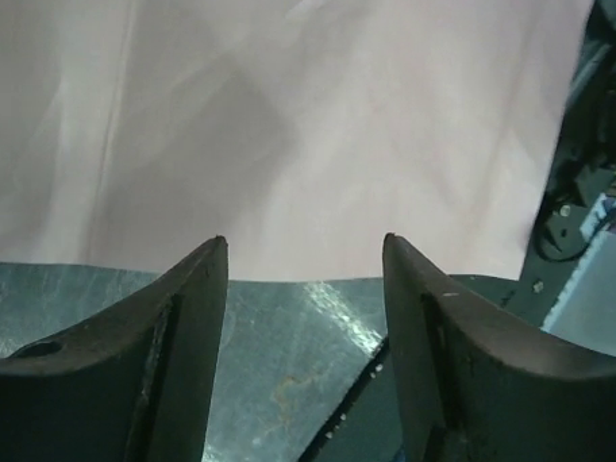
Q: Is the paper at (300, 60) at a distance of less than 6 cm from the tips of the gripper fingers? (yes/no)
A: No
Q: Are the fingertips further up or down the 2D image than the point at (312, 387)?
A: Up
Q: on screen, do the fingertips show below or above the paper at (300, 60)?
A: Below
